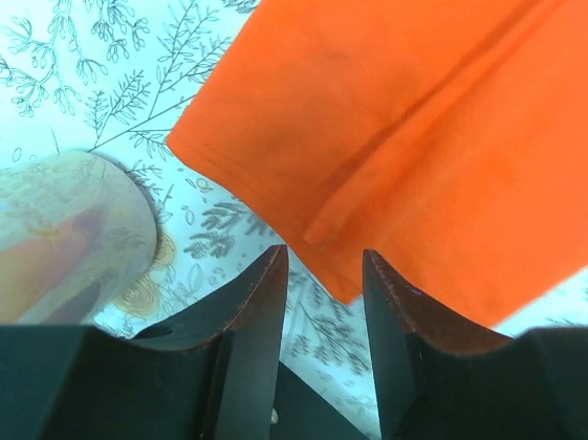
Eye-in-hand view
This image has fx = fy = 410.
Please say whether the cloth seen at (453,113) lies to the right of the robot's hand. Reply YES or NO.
YES
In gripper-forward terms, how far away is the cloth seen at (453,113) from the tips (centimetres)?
6.9
